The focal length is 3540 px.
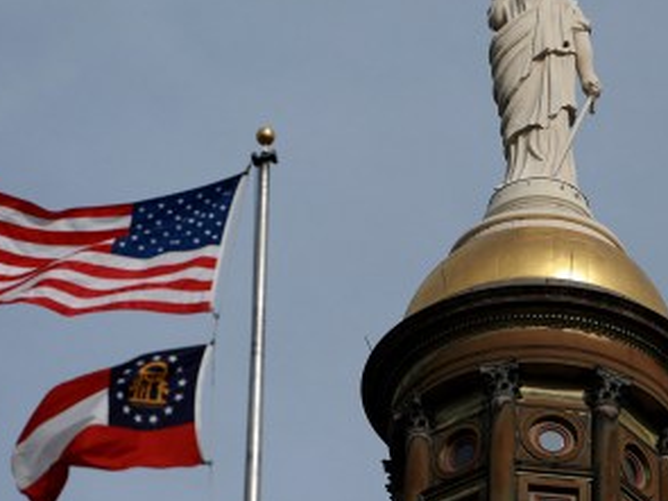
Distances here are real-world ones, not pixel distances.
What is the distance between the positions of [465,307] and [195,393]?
569 inches

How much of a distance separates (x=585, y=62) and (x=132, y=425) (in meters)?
20.0

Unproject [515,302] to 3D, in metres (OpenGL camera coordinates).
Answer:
(2.60, -0.75, -50.75)

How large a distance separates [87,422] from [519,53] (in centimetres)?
1967

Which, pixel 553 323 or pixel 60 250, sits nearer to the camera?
pixel 60 250

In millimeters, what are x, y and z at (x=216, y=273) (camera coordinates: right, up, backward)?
(-1263, -243, -38018)

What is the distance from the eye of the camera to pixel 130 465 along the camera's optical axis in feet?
121

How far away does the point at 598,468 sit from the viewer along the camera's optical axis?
49409 millimetres

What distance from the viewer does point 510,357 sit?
50527 mm

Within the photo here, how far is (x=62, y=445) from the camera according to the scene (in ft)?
122

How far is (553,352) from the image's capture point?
165 feet

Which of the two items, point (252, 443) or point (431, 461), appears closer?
point (252, 443)

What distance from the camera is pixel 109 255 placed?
38659 mm

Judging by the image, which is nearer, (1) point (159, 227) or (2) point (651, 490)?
(1) point (159, 227)

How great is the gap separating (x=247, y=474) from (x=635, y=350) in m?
16.0

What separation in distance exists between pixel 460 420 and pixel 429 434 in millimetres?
544

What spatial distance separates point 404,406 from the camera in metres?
51.5

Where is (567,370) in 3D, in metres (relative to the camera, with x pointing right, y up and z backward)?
(3.32, -1.71, -50.36)

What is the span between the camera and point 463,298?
51134mm

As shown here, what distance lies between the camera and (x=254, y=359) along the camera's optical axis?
36.8 metres

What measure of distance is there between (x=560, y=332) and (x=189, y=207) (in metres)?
12.9
